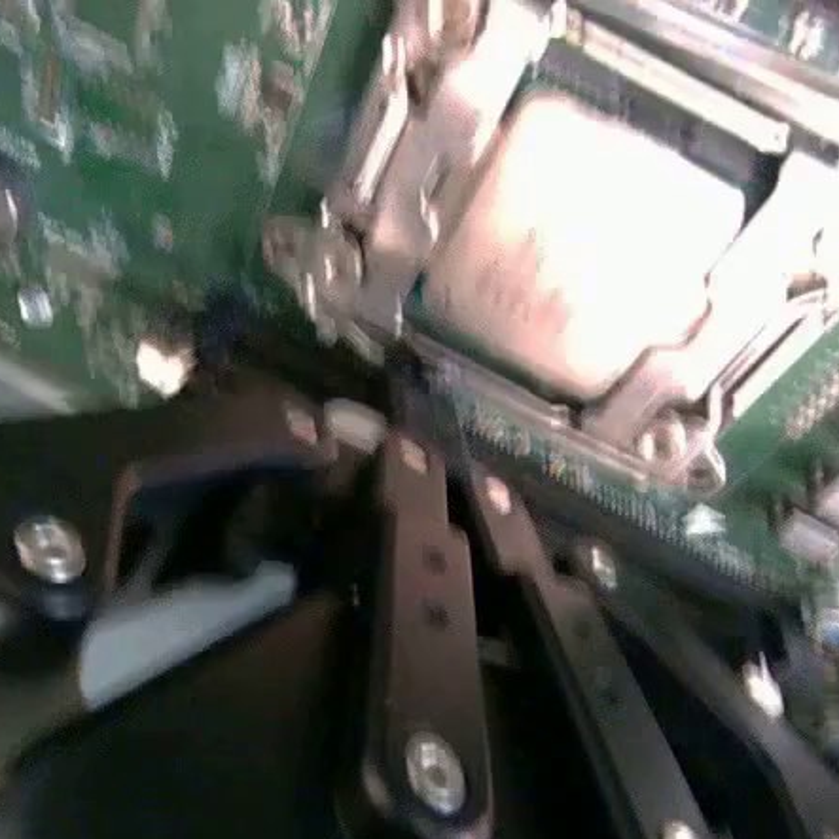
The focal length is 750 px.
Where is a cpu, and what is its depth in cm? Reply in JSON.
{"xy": [582, 235], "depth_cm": 12.2}
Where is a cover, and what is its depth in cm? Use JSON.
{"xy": [383, 160], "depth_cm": 12.7}
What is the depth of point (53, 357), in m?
0.188
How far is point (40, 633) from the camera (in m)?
0.068
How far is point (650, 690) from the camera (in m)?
0.101
